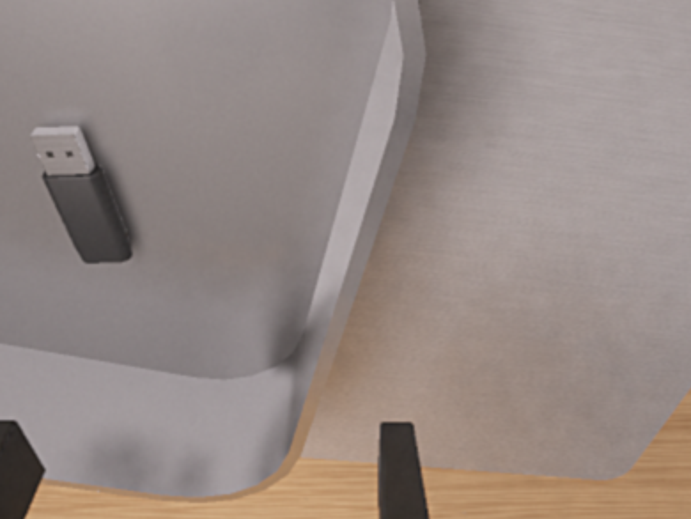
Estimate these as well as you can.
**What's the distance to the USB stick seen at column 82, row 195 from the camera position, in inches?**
7.2 in.

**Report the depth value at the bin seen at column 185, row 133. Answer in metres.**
0.177 m.

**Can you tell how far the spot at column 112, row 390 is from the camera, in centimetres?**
22.8 cm.

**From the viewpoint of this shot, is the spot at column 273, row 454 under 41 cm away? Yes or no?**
Yes.

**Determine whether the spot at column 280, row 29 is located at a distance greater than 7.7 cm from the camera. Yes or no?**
Yes.

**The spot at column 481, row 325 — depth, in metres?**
0.222 m.

